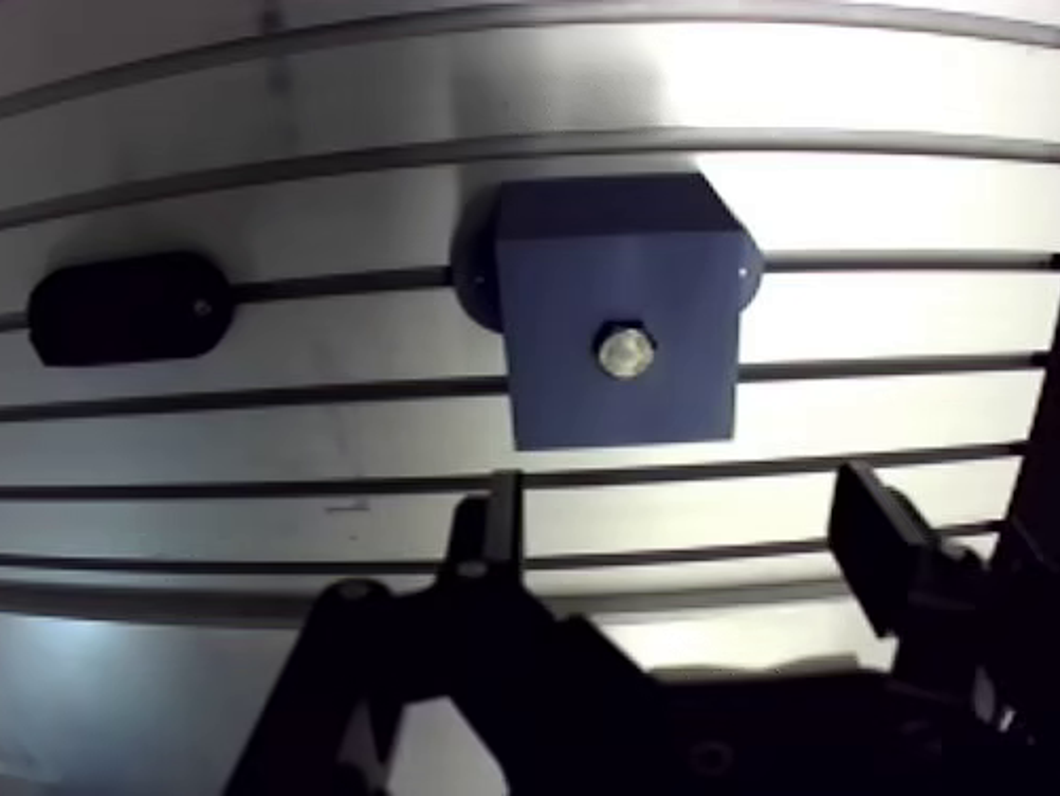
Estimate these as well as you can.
Prompt: Verify: width of the dark blue block > 6 inches?
A. Yes
B. No
Response: B.

